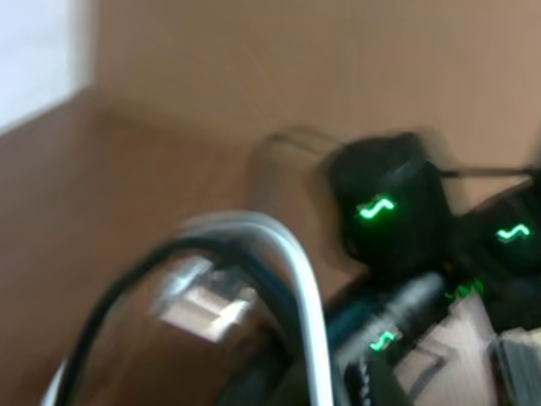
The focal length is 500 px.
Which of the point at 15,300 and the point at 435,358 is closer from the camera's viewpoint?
the point at 15,300

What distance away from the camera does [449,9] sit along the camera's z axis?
75.4 cm

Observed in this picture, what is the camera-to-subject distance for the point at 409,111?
850 millimetres

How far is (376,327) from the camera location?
0.269 m

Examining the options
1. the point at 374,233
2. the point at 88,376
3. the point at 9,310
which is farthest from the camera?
the point at 9,310

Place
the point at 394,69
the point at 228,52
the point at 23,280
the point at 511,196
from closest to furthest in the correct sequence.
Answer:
the point at 511,196, the point at 23,280, the point at 394,69, the point at 228,52

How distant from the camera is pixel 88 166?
2.385 ft

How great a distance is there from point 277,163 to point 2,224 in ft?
1.423

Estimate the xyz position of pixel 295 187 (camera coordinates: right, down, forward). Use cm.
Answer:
(4.4, -2.5, 82.3)

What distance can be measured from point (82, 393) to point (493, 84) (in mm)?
731

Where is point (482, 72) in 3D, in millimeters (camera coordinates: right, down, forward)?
(353, -219, 785)

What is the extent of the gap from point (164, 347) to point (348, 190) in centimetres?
31.0

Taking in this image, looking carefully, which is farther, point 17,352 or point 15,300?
point 15,300

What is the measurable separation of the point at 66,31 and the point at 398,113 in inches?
21.69

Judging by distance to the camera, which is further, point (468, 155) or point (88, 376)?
point (468, 155)

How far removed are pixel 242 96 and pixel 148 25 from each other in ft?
0.651

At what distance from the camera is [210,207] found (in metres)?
0.713

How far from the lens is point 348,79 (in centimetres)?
85.0

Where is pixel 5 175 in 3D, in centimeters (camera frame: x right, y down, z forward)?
(-32.5, -3.4, 66.3)

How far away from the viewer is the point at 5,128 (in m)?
0.754

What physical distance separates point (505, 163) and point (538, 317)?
669 millimetres

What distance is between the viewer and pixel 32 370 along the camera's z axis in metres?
0.445

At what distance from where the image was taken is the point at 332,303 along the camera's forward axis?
11.64 inches
